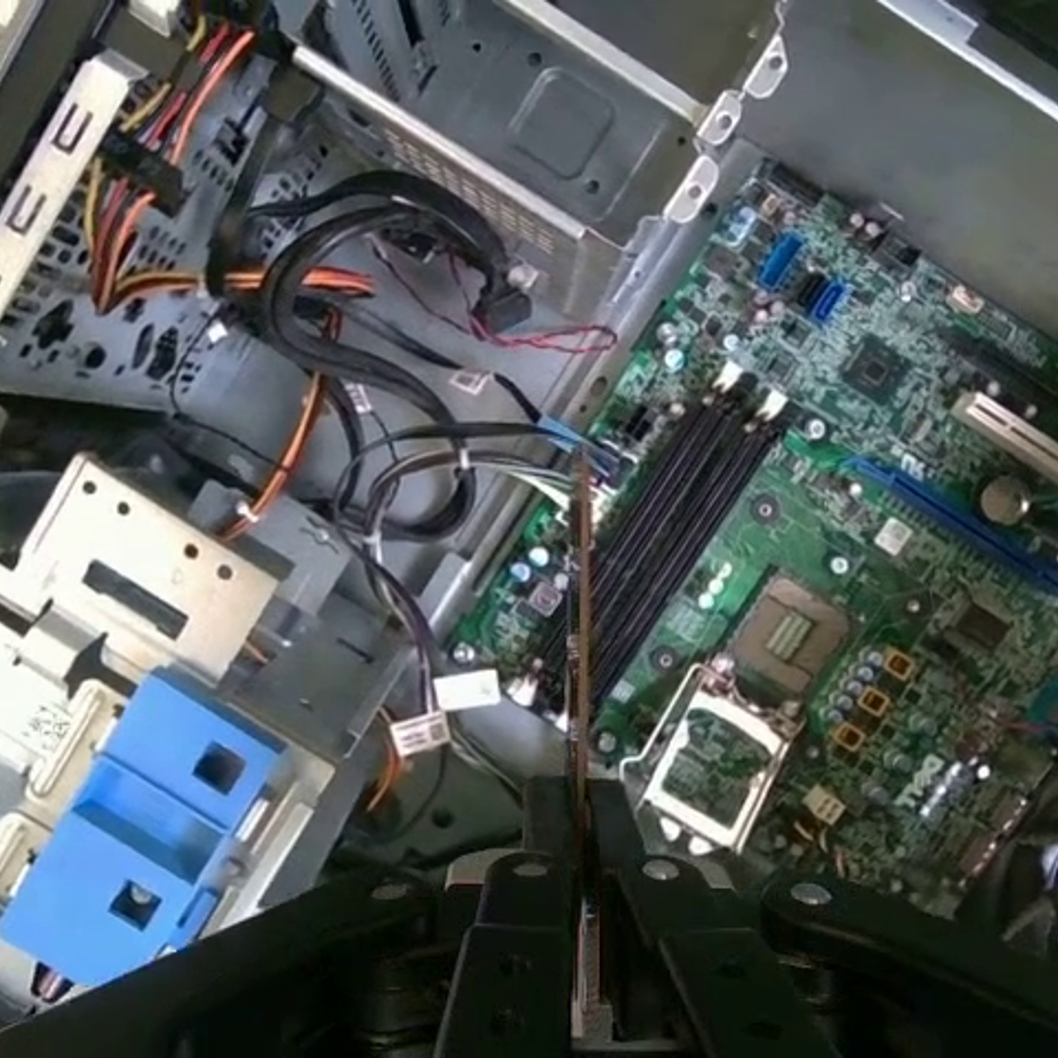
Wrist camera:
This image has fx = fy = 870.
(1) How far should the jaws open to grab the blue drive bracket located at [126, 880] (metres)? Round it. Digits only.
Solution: 0.04
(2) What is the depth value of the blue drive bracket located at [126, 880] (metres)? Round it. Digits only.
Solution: 0.22
